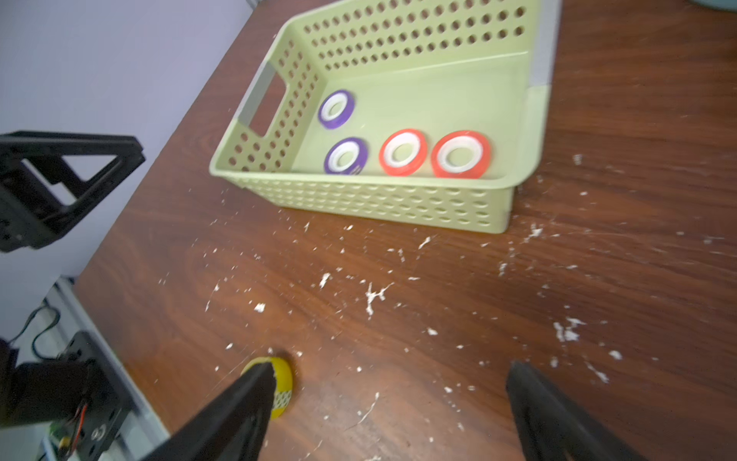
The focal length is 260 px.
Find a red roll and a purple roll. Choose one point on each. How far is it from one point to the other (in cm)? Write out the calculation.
Red roll: pixel (461, 140), depth ~ 25.3 cm
Purple roll: pixel (339, 103), depth ~ 36.1 cm
Offset across the image ~ 16.1 cm
Depth offset = 36.1 - 25.3 = 10.8 cm
Straight-line distance = sqrt(offset across the image**2 + depth offset**2) = sqrt(16.1**2 + 10.8**2) = 19.4 cm
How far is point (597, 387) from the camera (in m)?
0.158
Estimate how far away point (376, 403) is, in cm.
20.3
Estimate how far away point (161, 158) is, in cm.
53.9
